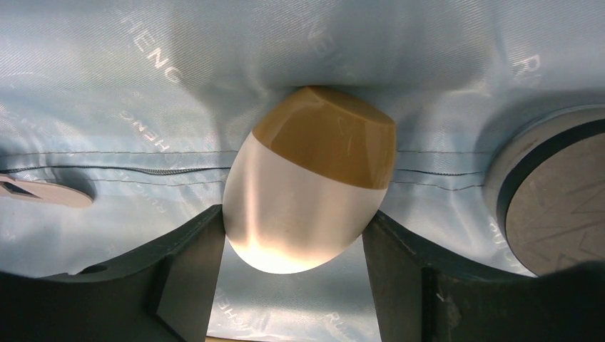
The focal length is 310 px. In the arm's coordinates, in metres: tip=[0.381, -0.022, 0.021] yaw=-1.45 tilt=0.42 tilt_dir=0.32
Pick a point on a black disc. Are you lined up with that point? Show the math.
Black disc: at (555, 206)
Going straight down, the gripper lands at: (292, 212)
Offset right in the picture ≈ 0.092 m
Offset up in the picture ≈ 0.028 m
Picture right, in the arm's axes = (cos(yaw), sin(yaw)) = (cos(-1.45), sin(-1.45)) = (0.121, -0.993)
Picture up, in the arm's axes = (-sin(yaw), cos(yaw)) = (0.993, 0.121)
Move = offset right · picture right + offset up · picture up = 0.092 · (0.121, -0.993) + 0.028 · (0.993, 0.121) = (0.039, -0.088) m
Target = tip + move = (0.381, -0.022) + (0.039, -0.088) = (0.420, -0.110) m
Length of the move = √(0.039² + (-0.088)²) = 0.096 m
Lined up (within 0.02 m)? 0.096 ≥ 0.02, so no
